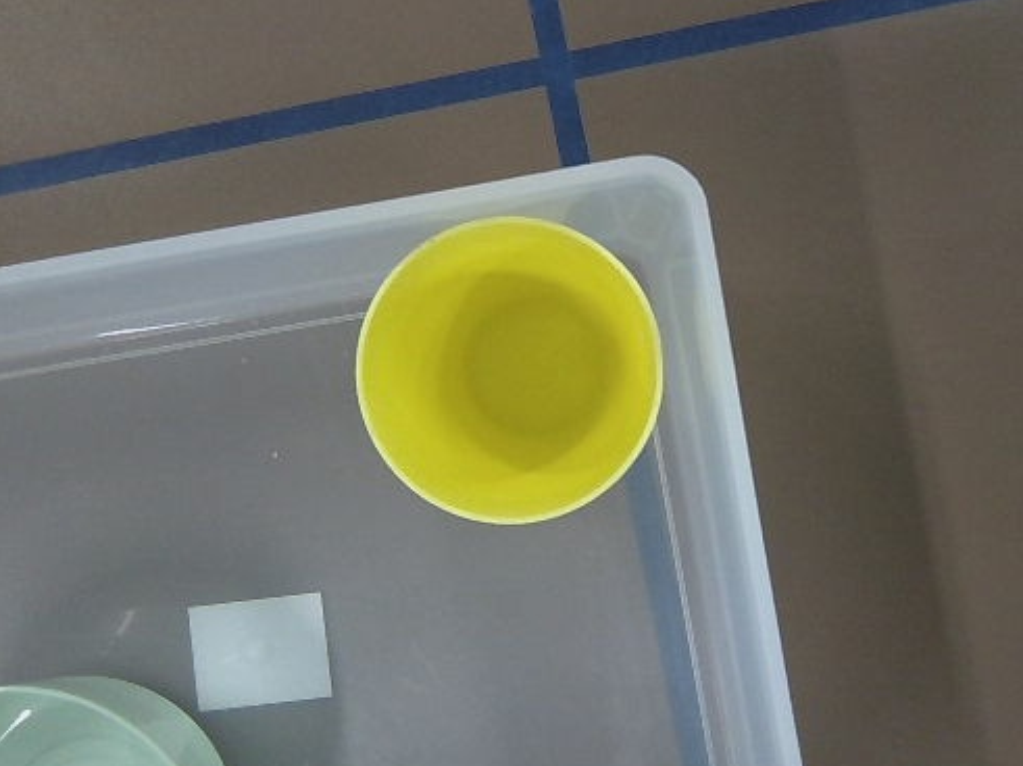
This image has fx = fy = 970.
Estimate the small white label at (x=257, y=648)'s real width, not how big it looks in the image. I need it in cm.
4.5cm
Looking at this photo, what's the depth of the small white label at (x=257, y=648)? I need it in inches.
12.6in
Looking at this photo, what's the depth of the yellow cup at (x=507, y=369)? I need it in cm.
30.4cm
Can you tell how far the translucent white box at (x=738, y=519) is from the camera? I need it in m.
0.292m
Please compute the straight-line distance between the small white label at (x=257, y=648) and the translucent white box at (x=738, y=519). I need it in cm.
16.4cm
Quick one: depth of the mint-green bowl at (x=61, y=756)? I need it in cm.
31.7cm
